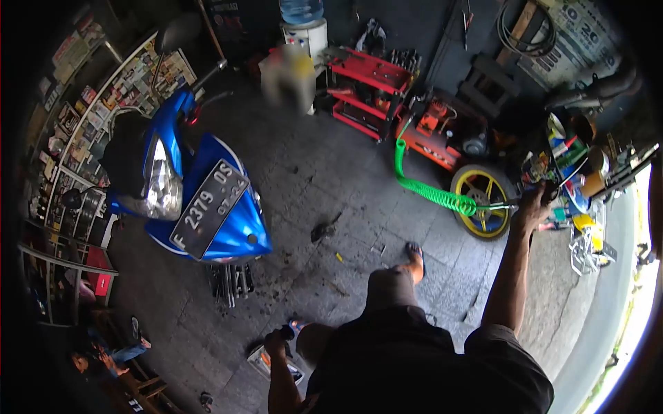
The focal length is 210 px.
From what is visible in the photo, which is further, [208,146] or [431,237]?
[431,237]

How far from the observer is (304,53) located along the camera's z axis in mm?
1130

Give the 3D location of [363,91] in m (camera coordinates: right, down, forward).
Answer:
(0.148, -0.765, 1.268)

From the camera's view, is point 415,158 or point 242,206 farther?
point 415,158

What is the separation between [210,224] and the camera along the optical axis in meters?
0.482

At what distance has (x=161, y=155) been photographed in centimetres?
34.0

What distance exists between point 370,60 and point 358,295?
1.482 metres

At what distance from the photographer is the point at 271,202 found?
1.378 metres

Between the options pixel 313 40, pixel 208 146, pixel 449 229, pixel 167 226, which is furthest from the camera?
pixel 449 229

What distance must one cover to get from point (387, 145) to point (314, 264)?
962 mm

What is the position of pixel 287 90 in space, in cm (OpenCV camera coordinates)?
(-41.3, -88.0, 141.5)

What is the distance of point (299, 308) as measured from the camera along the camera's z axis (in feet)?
3.917

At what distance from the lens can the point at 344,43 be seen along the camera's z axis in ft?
3.855

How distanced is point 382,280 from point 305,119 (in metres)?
1.311

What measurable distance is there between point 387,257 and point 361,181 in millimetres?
538

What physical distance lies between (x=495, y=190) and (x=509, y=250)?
93.3 cm

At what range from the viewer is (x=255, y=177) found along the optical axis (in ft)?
4.618

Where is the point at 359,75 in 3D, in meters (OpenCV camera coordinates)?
(0.111, -0.799, 1.124)

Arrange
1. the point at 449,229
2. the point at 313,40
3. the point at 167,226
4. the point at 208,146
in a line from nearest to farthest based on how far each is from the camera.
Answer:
the point at 167,226 → the point at 208,146 → the point at 313,40 → the point at 449,229

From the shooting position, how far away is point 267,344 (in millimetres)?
520

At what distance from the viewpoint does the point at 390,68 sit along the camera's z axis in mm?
1126

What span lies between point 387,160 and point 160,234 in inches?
55.05

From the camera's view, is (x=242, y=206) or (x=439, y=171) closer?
(x=242, y=206)
